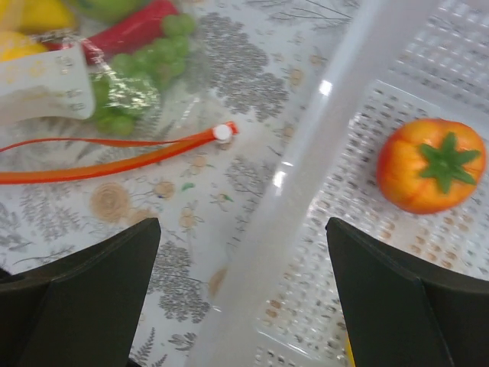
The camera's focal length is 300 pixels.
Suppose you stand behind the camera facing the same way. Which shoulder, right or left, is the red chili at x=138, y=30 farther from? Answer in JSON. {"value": "right"}
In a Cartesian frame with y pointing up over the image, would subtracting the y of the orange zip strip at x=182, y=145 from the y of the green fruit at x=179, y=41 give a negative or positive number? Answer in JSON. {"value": "positive"}
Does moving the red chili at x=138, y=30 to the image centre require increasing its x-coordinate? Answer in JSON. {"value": "yes"}
